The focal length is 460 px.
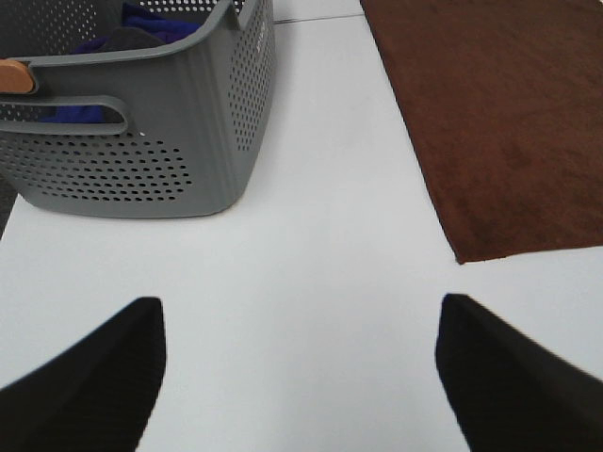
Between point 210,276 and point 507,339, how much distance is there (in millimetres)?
350

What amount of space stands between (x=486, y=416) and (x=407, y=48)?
599 millimetres

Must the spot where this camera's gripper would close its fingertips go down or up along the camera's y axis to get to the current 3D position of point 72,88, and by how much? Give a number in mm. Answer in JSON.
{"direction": "up", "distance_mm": 115}

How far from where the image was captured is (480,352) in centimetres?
9.7

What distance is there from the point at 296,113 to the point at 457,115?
0.612ft

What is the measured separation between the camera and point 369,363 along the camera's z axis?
361mm

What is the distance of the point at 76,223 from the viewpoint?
46.9 cm

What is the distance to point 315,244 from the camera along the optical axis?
1.428 ft

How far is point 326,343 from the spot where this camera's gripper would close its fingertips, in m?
0.266

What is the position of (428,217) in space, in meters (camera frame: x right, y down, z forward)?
(0.124, 0.012, 0.448)

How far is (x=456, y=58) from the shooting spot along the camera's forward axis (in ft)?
1.993

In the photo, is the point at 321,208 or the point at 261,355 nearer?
the point at 261,355

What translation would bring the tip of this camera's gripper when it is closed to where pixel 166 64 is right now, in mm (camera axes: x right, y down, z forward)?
(-91, -128, 199)

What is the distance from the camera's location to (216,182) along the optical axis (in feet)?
1.390

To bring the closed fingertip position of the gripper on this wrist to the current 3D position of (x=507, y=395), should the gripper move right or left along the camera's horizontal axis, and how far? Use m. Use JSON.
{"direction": "right", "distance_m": 0.038}

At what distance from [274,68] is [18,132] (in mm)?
305

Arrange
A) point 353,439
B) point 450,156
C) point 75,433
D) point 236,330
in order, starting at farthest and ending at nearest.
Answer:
1. point 450,156
2. point 236,330
3. point 353,439
4. point 75,433

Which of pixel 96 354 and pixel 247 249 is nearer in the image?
pixel 96 354

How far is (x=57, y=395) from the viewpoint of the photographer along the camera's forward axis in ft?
0.242

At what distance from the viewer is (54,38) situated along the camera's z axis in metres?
0.554

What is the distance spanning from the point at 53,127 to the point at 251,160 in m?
0.187

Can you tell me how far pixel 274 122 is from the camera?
1.803 feet

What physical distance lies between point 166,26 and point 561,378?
0.673 meters

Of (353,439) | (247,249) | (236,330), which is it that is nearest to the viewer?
(353,439)

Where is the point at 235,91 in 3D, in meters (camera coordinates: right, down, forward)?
(-0.057, -0.100, 0.408)

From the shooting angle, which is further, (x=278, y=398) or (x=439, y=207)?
(x=439, y=207)

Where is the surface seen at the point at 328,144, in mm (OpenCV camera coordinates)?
(32, -68, 521)
